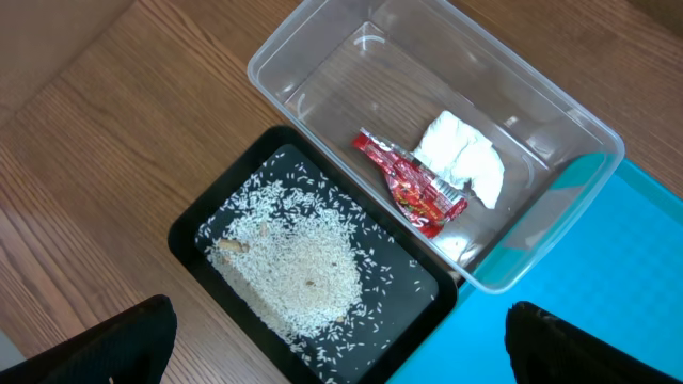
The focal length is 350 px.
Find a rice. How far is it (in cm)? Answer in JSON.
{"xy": [292, 276], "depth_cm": 39.6}
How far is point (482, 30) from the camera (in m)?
0.32
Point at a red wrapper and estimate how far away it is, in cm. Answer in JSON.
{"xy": [432, 203], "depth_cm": 36.2}
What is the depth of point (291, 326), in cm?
38.8
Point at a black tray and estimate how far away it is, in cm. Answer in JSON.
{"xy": [418, 324], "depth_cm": 37.7}
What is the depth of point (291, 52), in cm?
36.8
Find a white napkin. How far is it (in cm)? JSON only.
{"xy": [454, 150], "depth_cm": 37.2}
